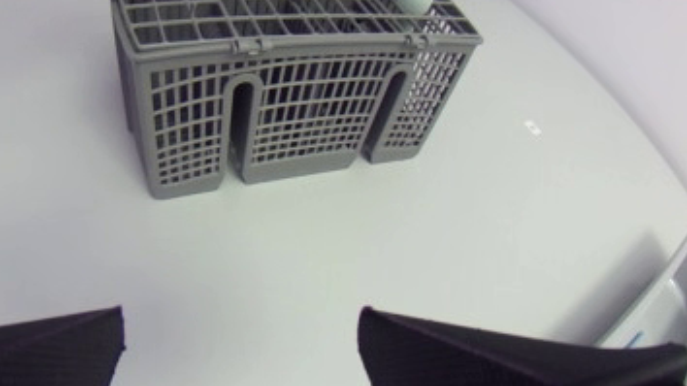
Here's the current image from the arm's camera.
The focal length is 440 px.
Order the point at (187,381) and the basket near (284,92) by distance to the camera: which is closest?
the point at (187,381)
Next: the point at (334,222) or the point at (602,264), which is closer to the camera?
the point at (334,222)
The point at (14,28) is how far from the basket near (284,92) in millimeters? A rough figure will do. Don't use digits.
three hundred thirty-eight millimetres
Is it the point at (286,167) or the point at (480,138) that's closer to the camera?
the point at (286,167)
